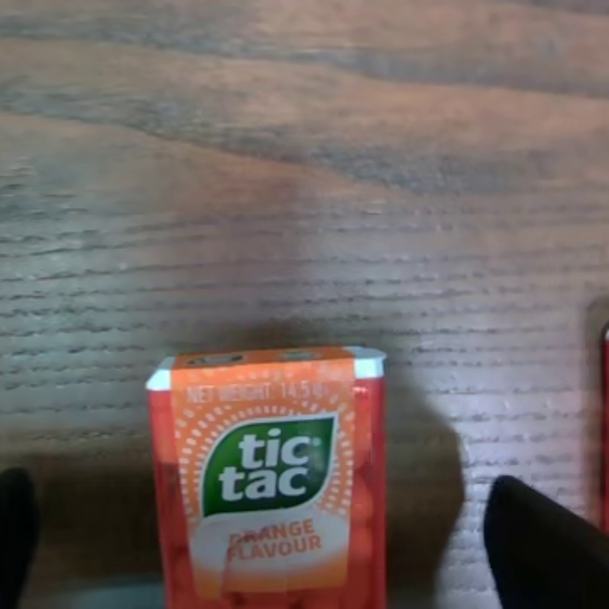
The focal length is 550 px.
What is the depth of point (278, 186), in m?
0.098
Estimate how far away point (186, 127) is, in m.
0.097
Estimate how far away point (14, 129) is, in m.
0.095
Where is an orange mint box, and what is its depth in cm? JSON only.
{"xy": [266, 415], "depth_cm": 8.5}
